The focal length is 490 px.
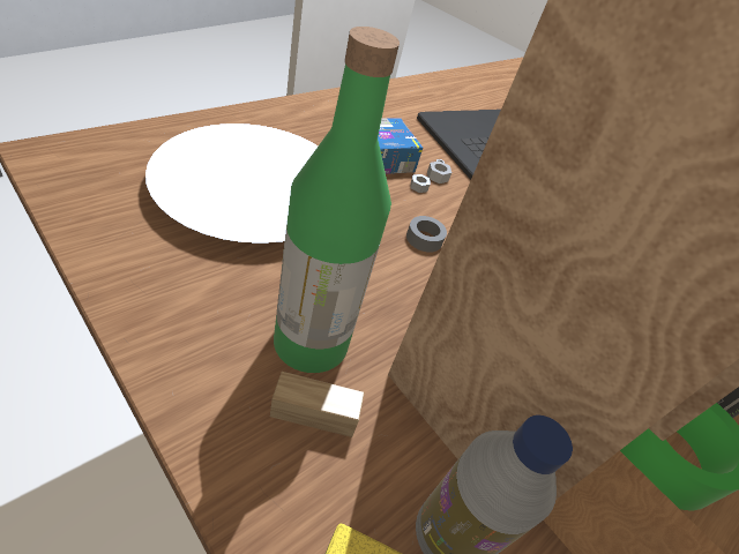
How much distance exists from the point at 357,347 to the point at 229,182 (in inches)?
11.46

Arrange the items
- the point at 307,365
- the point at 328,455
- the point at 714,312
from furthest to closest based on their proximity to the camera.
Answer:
the point at 307,365, the point at 328,455, the point at 714,312

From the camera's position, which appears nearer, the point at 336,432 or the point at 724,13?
the point at 724,13

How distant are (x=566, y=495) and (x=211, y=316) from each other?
35.5 cm

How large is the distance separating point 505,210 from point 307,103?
0.613 m

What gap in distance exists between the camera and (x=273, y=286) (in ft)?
1.766

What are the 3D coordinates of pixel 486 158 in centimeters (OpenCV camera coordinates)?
(7.3, -7.4, 30.9)

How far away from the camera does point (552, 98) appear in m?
0.262

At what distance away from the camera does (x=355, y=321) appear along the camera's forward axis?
1.476 feet

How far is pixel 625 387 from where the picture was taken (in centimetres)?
28.5

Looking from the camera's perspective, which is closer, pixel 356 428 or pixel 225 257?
pixel 356 428

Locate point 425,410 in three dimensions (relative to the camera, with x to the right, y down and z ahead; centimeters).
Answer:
(5.2, 12.4, 45.8)

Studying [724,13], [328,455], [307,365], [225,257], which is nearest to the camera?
[724,13]

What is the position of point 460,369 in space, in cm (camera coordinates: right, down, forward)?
(7.3, 7.5, 39.9)

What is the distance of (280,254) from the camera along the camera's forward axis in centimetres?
57.5

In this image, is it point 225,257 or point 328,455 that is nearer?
point 328,455

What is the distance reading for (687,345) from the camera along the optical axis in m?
0.250

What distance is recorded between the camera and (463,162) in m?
0.784

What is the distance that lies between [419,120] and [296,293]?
56.7cm

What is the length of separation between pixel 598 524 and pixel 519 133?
289 mm

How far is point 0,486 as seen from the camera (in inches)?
40.35

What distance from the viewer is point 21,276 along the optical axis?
1.388 m

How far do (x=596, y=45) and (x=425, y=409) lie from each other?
0.327 metres
